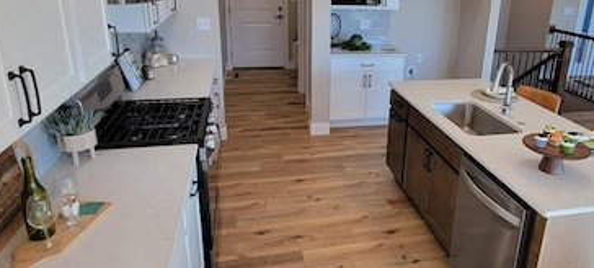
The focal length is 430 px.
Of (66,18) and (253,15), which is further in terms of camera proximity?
(253,15)

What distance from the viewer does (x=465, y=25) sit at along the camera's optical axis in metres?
5.16

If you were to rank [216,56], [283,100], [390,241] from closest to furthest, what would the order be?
[390,241], [216,56], [283,100]

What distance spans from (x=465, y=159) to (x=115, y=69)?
2.32 metres

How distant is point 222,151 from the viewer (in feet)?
14.7

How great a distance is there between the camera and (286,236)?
3.09 m

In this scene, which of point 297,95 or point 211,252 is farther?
point 297,95

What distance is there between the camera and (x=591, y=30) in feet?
21.9

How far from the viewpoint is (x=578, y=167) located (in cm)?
194

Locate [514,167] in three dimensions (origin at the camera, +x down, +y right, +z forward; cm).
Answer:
(16, 106, 195)

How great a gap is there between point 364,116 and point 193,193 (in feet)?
9.96

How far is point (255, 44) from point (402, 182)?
4.85 meters

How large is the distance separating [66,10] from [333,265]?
2049 millimetres

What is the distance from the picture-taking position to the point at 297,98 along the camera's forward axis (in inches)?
238

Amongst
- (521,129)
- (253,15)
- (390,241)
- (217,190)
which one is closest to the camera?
(521,129)

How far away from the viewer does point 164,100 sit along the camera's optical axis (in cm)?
305

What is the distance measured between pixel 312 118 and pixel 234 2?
341cm

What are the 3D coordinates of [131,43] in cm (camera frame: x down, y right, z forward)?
(-75, -131, 364)

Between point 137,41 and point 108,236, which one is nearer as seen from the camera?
point 108,236

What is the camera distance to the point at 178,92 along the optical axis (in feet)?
10.6

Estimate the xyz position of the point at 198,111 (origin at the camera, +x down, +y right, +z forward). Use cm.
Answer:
(-15, -60, 279)

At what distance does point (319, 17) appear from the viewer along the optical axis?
4.31 m

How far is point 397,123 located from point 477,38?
2.30 metres
